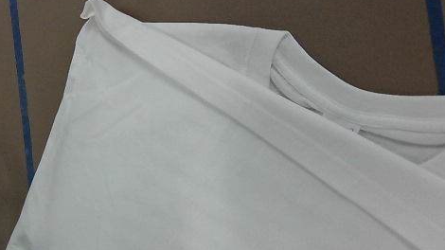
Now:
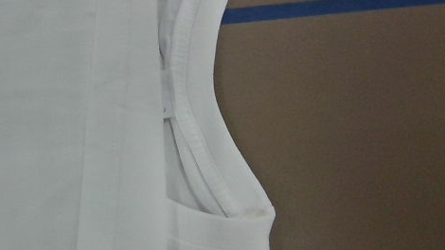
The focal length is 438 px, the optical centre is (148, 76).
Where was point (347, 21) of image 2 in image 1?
out of view
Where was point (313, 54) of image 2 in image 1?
out of view
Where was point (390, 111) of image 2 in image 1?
out of view
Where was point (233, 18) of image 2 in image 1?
out of view
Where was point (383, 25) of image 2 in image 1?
out of view
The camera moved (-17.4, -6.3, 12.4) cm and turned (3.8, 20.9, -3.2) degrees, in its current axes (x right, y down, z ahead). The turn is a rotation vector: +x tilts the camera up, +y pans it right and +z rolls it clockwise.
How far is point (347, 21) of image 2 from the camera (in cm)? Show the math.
In image 1: out of view, so can't triangulate
Depth ≈ 27.6 cm
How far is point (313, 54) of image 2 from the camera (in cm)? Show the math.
In image 1: out of view, so can't triangulate
Depth ≈ 27.5 cm
